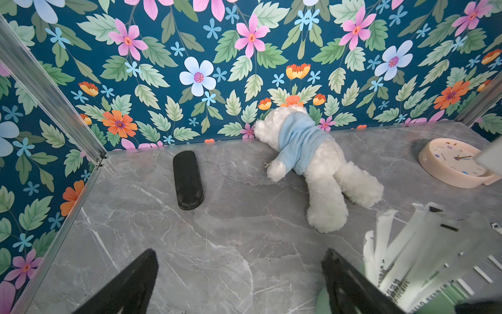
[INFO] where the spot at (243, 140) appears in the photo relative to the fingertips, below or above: Above.
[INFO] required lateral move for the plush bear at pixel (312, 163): Right.
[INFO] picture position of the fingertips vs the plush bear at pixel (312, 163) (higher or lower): Lower.
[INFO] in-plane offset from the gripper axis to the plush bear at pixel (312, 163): Right by 0.148 m / down by 0.089 m.
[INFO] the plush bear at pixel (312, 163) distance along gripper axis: 0.265 m.
